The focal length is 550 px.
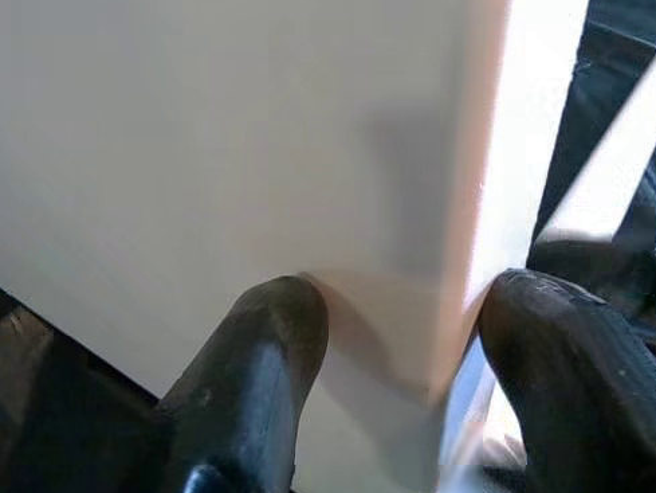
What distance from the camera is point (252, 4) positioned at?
2.86 inches

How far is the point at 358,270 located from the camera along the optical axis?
0.297 feet

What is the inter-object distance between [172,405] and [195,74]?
0.05m

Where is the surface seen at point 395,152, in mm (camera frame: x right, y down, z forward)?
(9, -12, 72)

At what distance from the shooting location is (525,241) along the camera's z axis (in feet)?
0.32

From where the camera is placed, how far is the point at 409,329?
9.2cm

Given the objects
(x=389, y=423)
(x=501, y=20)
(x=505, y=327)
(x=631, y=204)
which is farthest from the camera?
(x=631, y=204)

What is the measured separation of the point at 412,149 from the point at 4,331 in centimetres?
28.9

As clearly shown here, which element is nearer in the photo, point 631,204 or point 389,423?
point 389,423

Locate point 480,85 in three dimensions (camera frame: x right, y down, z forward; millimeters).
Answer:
(18, -19, 63)

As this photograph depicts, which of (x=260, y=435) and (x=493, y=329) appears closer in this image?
(x=260, y=435)

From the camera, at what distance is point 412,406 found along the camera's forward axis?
10.5 cm

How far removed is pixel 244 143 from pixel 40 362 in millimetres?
237

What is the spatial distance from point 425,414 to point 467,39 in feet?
0.24

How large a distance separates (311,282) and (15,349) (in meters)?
0.24

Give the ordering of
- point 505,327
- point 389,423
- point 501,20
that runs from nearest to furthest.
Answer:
point 501,20
point 505,327
point 389,423

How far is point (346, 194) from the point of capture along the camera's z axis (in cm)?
8.1

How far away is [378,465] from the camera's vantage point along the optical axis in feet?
0.44

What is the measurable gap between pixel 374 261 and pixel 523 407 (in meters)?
0.03

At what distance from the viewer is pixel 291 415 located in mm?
73

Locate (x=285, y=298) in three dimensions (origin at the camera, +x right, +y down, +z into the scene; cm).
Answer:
(-0.7, 0.8, 8.6)

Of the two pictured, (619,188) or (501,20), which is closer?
(501,20)

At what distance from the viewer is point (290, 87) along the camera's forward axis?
0.08 meters
